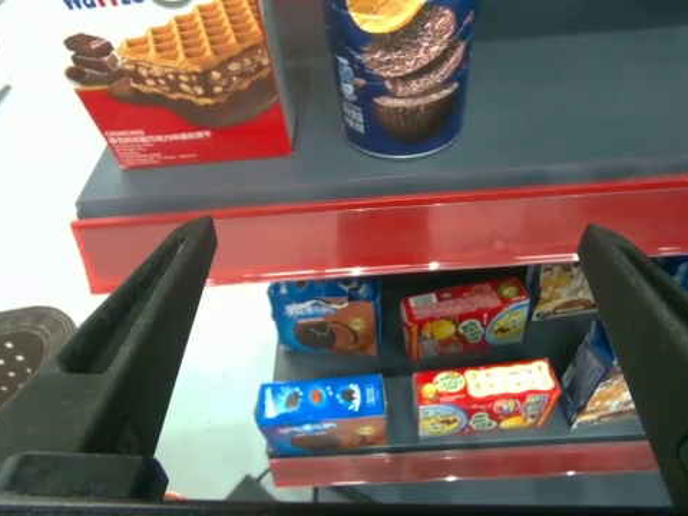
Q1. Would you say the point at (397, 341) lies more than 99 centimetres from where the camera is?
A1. No

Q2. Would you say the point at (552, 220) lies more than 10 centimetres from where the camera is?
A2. Yes

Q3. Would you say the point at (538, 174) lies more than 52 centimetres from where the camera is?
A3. No

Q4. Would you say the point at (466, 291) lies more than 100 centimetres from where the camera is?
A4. No

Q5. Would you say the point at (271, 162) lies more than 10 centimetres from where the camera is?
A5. Yes

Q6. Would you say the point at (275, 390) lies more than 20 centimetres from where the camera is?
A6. Yes

